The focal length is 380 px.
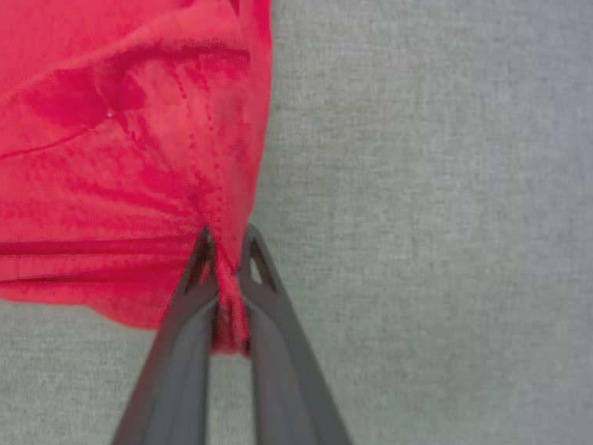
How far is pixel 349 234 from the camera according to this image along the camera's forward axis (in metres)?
0.148

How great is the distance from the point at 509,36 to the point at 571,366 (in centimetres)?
13.4

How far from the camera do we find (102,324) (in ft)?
0.425

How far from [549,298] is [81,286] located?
0.178 metres

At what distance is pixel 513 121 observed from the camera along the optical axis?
0.526ft

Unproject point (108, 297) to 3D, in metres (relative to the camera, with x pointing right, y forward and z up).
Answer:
(-0.066, 0.126, -0.027)

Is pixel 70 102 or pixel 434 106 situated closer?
pixel 70 102

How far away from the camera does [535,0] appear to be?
0.163 m

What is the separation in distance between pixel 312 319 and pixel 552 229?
3.95 inches

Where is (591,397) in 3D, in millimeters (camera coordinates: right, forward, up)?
(120, 175, -71)

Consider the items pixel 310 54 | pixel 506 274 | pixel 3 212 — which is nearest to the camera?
pixel 3 212

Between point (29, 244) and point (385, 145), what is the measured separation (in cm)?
13.3

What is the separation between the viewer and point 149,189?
0.122 metres

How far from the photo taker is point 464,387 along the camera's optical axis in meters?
0.162

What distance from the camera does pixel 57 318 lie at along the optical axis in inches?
4.95

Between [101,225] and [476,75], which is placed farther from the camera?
[476,75]

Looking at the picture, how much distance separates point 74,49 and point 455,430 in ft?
0.661

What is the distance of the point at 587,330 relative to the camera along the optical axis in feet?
0.565

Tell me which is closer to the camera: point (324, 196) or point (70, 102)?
point (70, 102)

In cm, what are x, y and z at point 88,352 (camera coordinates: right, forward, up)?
(-7.6, 13.0, -4.8)

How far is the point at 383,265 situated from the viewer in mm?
151

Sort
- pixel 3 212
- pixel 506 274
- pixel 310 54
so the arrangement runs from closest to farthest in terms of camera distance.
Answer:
pixel 3 212 < pixel 310 54 < pixel 506 274

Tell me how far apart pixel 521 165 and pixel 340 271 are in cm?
8.1
